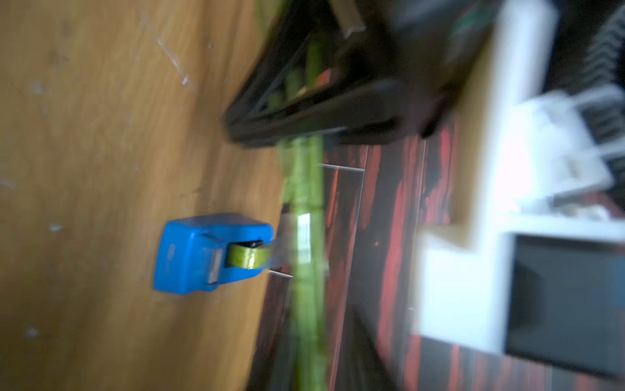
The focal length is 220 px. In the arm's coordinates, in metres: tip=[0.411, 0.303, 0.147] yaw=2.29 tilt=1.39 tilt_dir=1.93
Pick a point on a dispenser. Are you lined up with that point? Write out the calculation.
Dispenser: at (189, 257)
Spot straight below the gripper: (65, 258)
Offset right in the picture: about 0.034 m
Offset up in the picture: about -0.052 m
Picture right, in the arm's axes = (cos(yaw), sin(yaw)) = (cos(2.29), sin(2.29)) = (-0.659, 0.752)
Picture up, in the arm's axes = (-sin(yaw), cos(yaw)) = (-0.752, -0.659)
Move = offset right * picture right + offset up * picture up = 0.034 * (-0.659, 0.752) + (-0.052) * (-0.752, -0.659) = (0.017, 0.060) m
Target = tip + move = (0.411, 0.303) + (0.017, 0.060) = (0.428, 0.363) m
Distance to move = sqrt(0.017^2 + 0.060^2) = 0.062 m
Lined up (within 0.02 m)? 0.062 >= 0.02, so no
